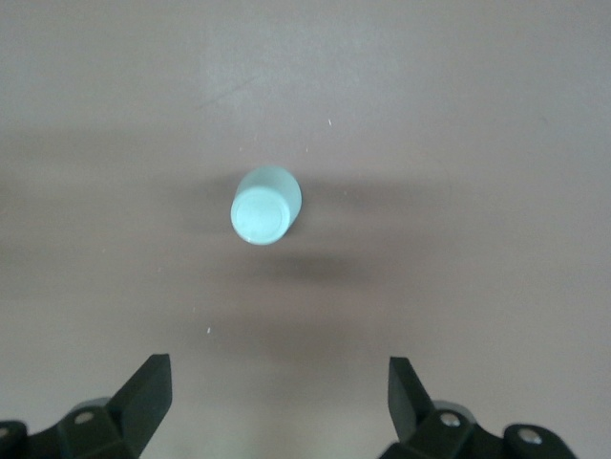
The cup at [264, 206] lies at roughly 13.5 inches from the camera.
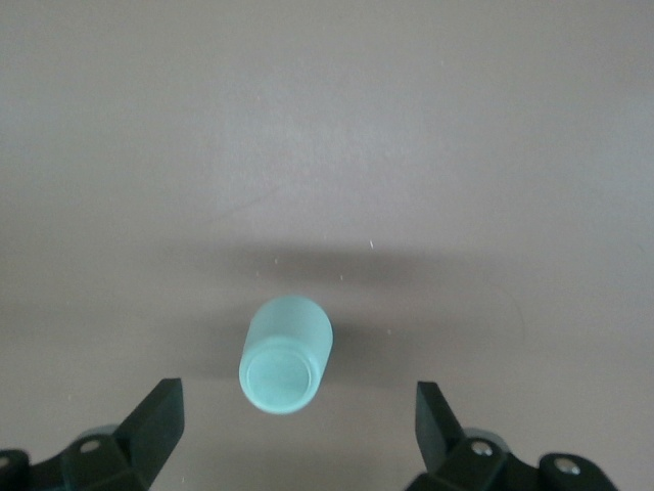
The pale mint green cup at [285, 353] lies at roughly 10.4 inches from the camera.
